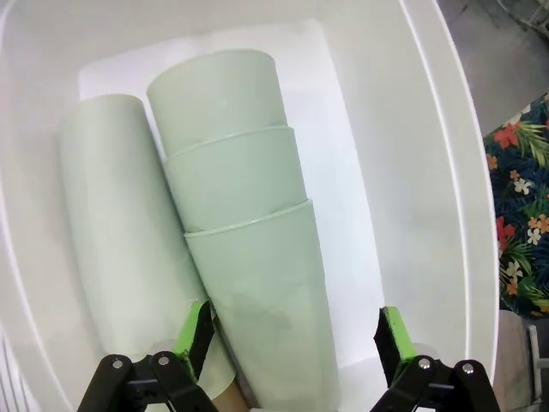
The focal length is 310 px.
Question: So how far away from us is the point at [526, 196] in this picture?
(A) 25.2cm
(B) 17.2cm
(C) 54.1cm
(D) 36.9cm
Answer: D

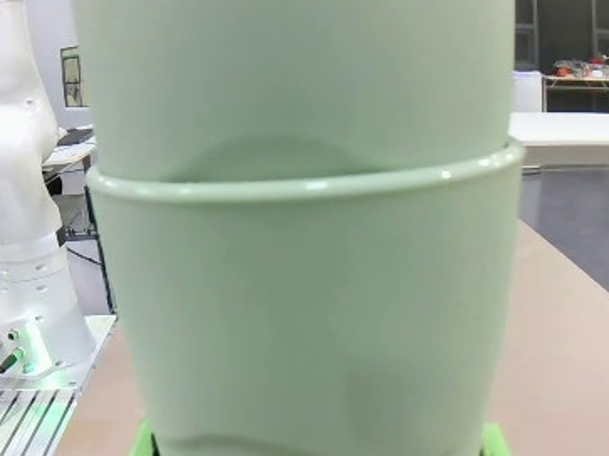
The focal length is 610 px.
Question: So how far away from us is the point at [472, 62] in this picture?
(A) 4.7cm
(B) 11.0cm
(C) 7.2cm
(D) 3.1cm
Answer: C

